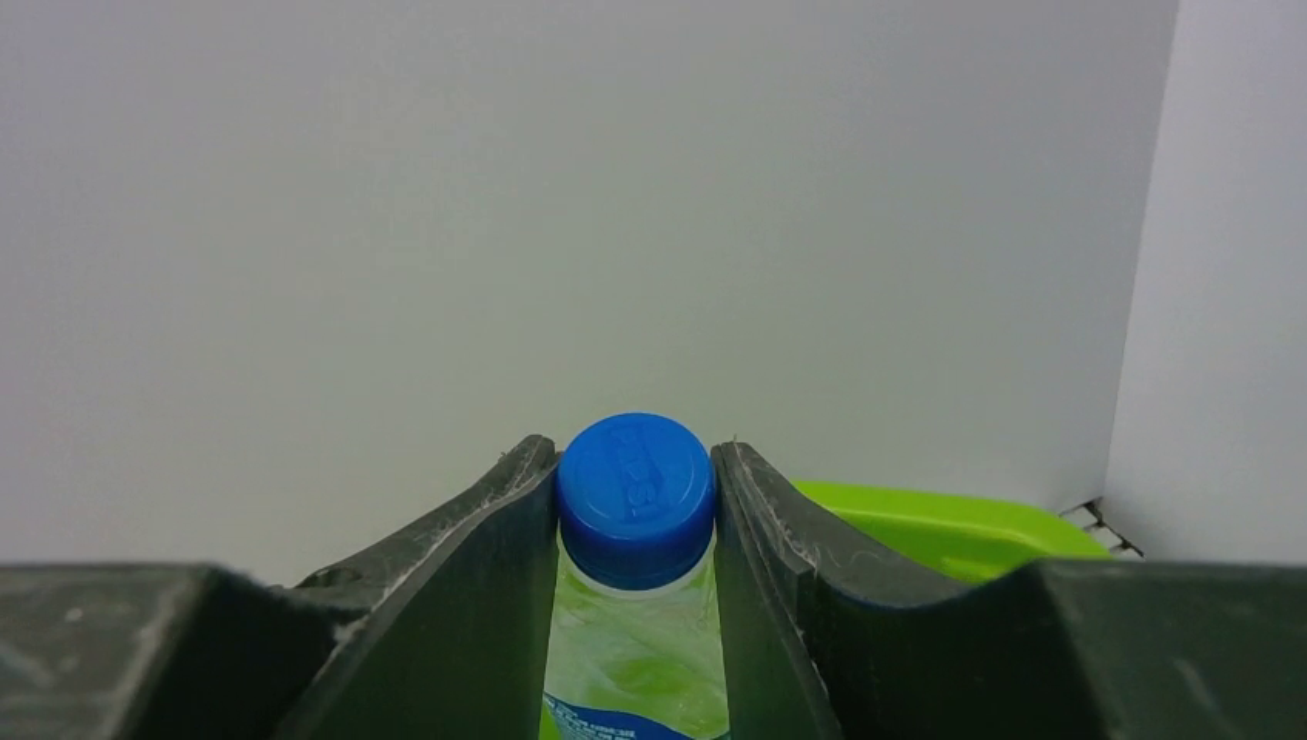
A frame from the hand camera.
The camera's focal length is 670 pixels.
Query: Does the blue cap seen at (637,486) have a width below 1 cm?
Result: No.
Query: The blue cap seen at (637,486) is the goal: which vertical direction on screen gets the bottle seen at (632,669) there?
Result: Up.
